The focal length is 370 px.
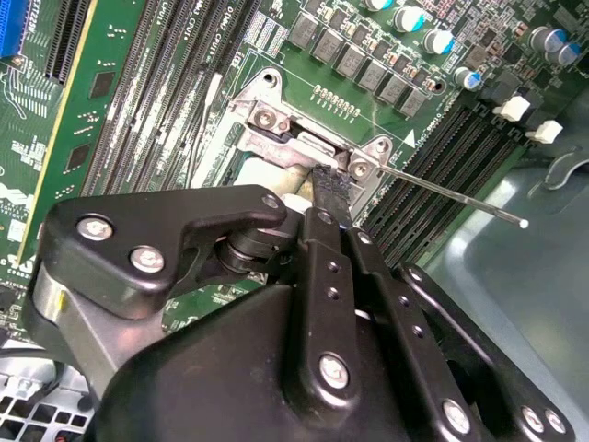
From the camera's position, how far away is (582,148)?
14.7cm

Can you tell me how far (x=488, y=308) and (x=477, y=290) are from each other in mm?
11

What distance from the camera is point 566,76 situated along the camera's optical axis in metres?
0.152

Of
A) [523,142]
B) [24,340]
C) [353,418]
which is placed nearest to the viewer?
[353,418]

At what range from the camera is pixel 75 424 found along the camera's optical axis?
23.8cm

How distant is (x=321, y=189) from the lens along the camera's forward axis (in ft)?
0.465

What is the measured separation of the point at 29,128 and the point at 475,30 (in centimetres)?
17.9

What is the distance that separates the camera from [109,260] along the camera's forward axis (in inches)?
2.53

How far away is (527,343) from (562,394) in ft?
0.067

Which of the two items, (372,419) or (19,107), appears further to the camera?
(19,107)

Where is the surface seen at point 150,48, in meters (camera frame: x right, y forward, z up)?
(-0.051, 0.131, 0.062)

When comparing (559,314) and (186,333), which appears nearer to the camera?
(186,333)

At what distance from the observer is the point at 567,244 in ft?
0.461

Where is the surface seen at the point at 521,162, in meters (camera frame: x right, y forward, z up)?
(0.107, 0.169, 0.027)

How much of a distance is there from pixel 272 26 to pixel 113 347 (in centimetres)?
11.9

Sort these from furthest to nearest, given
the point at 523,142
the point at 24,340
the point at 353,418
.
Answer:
the point at 24,340 → the point at 523,142 → the point at 353,418

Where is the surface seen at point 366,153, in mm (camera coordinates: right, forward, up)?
(32, 158, 28)

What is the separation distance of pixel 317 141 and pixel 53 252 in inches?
4.21

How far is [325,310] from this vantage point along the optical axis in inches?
2.95

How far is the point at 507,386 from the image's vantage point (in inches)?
3.34

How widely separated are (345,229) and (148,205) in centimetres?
6.8

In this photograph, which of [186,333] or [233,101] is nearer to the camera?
[186,333]

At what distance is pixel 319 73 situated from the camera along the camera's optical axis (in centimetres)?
14.2
